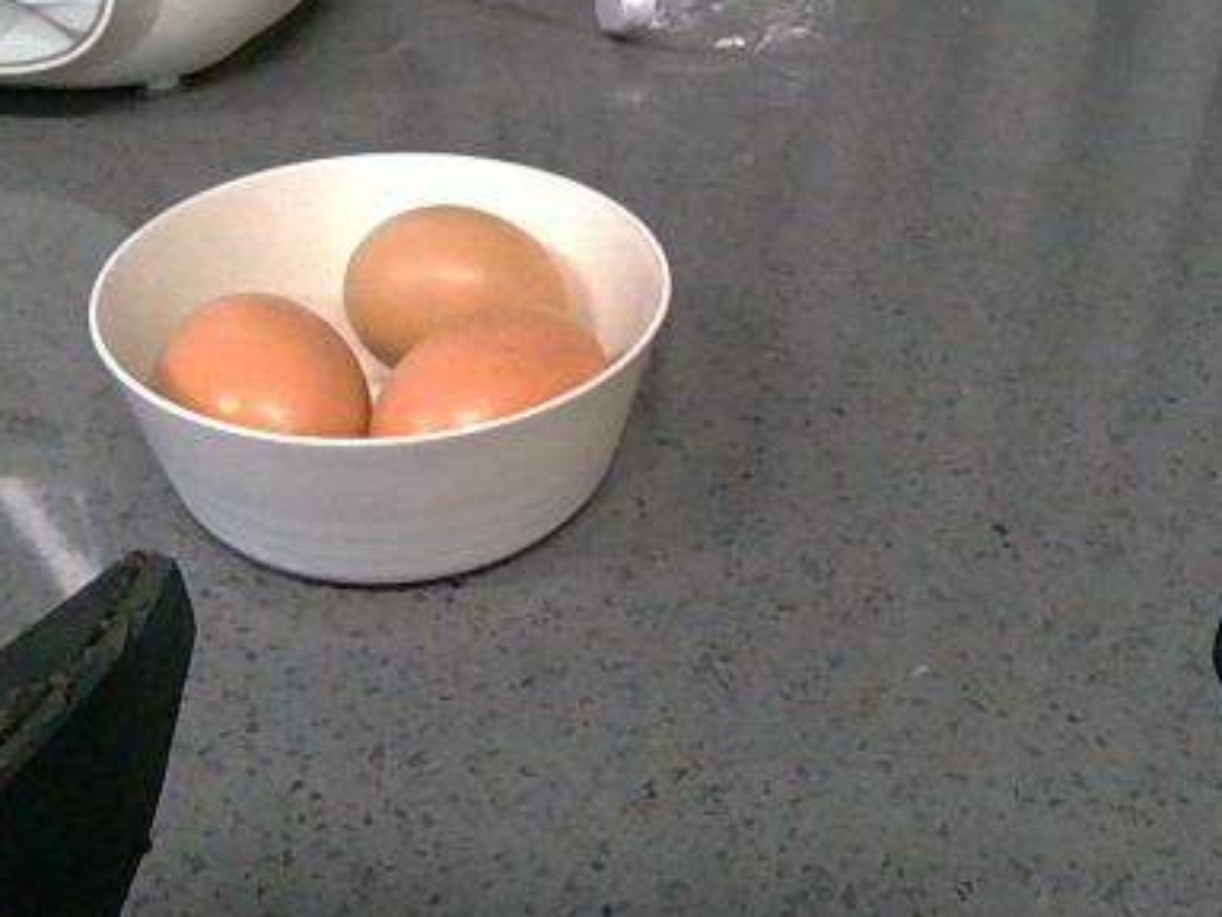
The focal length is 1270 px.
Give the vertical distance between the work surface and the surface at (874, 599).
Its height is 0mm.
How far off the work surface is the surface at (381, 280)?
It's 36mm up.
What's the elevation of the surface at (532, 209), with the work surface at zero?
It's 43mm up.
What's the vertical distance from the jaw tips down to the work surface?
The tips are 108mm up.
